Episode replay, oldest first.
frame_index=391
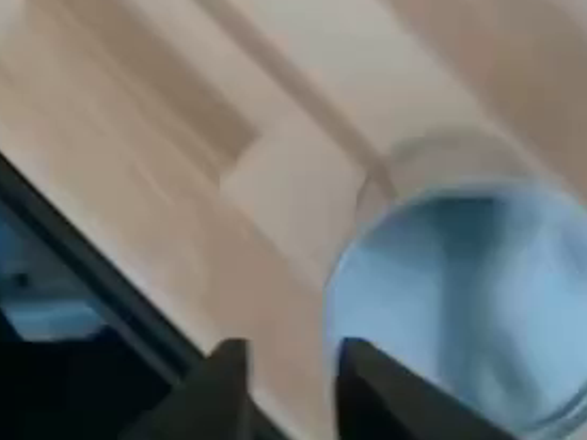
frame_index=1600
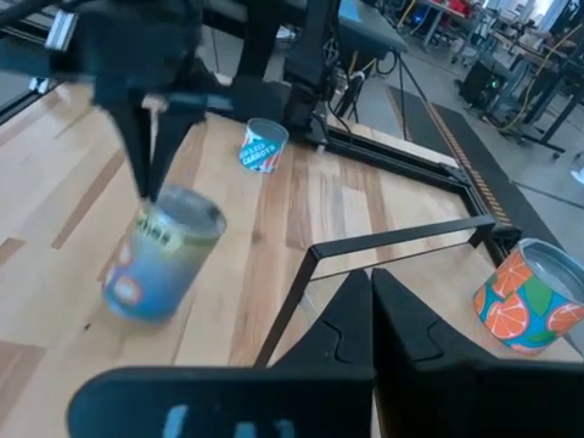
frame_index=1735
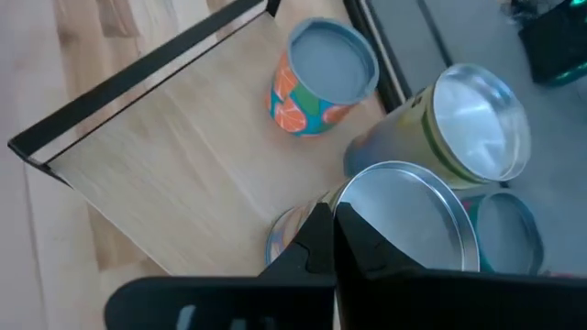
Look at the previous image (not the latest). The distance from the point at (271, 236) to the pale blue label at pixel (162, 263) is 0.204m.
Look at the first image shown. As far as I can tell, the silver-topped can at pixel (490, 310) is 0.251m from the camera.
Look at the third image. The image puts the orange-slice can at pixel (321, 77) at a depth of 0.188m.
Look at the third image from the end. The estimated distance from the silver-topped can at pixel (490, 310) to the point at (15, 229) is 0.189m.
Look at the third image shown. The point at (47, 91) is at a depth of 0.316m.
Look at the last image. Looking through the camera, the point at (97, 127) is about 0.184m away.
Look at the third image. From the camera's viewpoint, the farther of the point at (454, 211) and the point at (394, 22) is the point at (394, 22).
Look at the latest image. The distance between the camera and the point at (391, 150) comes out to 0.181m.
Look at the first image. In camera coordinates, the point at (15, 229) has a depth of 0.279m.
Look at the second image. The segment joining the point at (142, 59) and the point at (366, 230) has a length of 0.410m.
